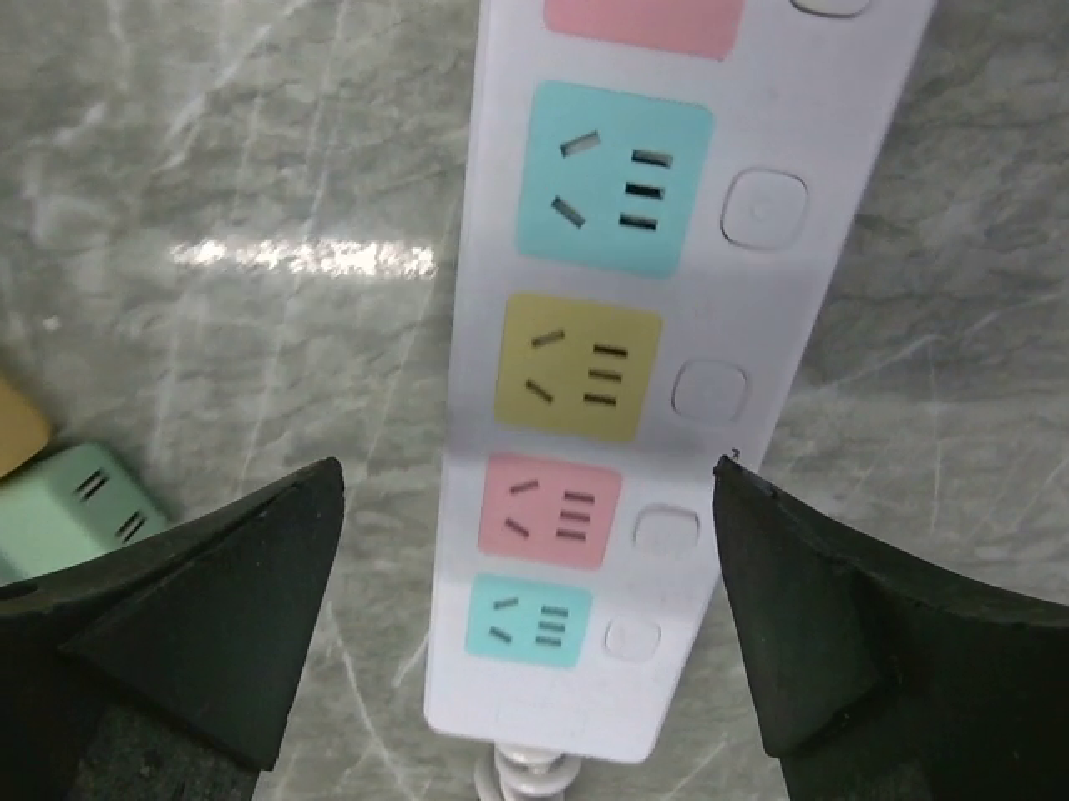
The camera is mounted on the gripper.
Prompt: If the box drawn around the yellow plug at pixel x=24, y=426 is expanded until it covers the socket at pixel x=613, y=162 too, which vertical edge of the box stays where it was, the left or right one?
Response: left

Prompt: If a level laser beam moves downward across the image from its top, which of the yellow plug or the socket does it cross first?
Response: the socket

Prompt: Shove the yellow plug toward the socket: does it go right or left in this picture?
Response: right

